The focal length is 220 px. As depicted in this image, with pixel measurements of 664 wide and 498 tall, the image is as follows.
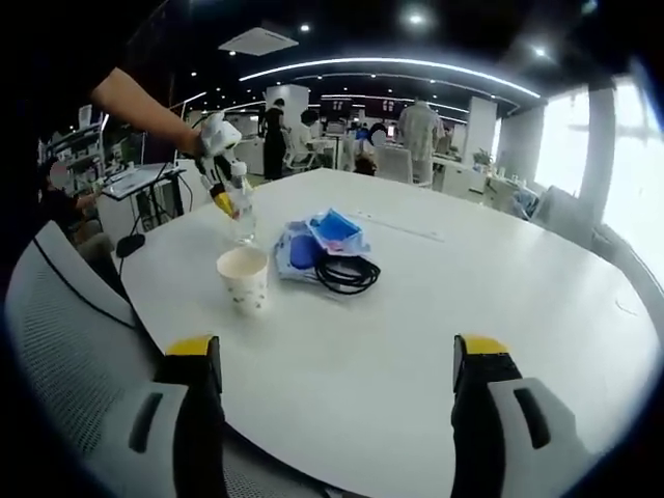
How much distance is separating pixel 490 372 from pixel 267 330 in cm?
26.8

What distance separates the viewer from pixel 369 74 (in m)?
4.03

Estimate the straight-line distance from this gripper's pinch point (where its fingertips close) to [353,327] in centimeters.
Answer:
17.1

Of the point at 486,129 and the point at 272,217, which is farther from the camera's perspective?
the point at 486,129

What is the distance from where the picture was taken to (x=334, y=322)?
295 mm

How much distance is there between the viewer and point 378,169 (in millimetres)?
2433

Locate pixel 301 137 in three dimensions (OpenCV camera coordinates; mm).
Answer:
(-481, -1529, 2841)

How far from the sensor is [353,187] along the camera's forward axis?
92.8 cm

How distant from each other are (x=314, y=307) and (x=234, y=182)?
29.7cm

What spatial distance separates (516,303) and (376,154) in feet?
7.82

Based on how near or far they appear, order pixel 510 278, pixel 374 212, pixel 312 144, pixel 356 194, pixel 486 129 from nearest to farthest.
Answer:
pixel 510 278, pixel 374 212, pixel 356 194, pixel 312 144, pixel 486 129

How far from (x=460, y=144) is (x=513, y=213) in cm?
336.1

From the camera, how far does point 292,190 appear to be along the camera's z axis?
2.742 feet

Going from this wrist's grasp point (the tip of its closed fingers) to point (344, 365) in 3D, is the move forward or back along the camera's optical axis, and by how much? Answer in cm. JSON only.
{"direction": "forward", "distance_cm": 10.5}

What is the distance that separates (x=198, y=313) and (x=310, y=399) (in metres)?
0.21

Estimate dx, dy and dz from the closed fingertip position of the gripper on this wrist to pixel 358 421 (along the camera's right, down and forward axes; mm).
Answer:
(12, 125, 40)

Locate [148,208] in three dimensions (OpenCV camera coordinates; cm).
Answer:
(-159.7, -31.4, 135.6)

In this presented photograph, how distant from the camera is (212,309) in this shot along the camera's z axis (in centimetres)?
28.7

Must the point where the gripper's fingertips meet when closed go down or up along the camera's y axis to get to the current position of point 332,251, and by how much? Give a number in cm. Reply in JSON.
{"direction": "up", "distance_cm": 4.3}

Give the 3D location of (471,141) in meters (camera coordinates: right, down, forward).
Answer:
(3.300, -2.494, 4.127)

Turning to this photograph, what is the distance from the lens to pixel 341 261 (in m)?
0.41

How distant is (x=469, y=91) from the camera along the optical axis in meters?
3.59

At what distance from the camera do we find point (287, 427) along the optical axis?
0.16m

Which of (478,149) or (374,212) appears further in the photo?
(478,149)

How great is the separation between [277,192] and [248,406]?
0.74 metres

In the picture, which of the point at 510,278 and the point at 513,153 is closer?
the point at 510,278

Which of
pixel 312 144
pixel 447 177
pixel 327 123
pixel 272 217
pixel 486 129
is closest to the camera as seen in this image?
pixel 272 217
